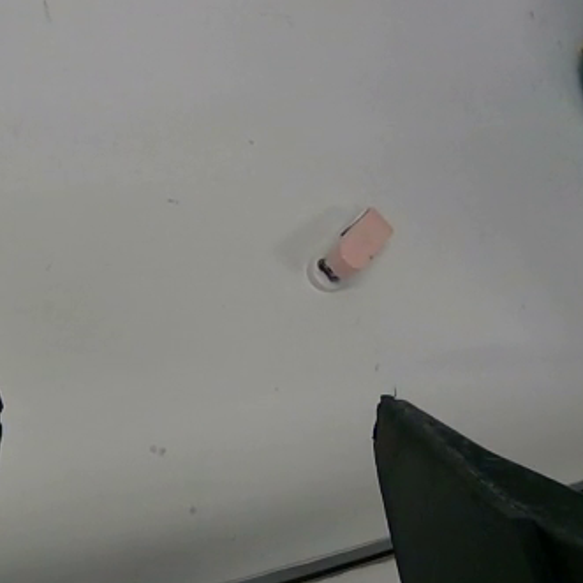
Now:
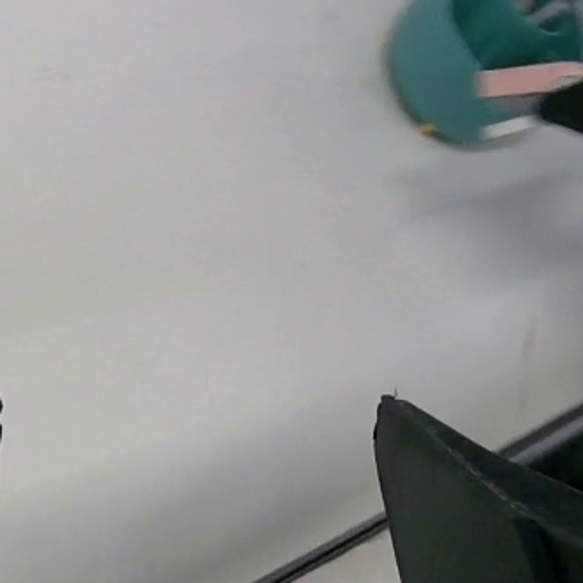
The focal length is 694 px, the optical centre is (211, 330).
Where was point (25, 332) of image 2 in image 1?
[225, 243]
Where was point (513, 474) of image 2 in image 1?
on the gripper
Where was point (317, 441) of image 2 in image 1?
[483, 412]
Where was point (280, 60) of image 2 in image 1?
[482, 48]
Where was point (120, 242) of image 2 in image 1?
[321, 180]
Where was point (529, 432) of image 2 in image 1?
out of view
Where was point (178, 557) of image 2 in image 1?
[340, 493]
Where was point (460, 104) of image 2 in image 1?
out of view
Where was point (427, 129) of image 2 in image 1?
out of view
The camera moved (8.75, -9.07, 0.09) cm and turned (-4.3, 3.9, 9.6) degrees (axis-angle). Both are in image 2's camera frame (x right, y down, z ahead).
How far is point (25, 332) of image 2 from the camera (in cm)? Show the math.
Same point in image 1: (225, 243)
Lens distortion: small
Corrected for the turn = (225, 243) rotated by (4.3, -3.9, -9.6) degrees = (158, 192)
Disparity in y = 192 - 332 = -140 px
Pixels from centre = 192 - 330 = -138 px
Depth = (focal length × move down - pixels from centre × move ahead) / disparity = (694 × (-9.07) - (-138) × 0.09) / (-140) = (-6294.58 - (-12.42)) / (-140) = -6282.16 / (-140) = 44.9 cm
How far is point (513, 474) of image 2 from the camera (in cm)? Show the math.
Same point in image 1: it moves with the camera, so can't triangulate
Depth ≈ 9.7 cm
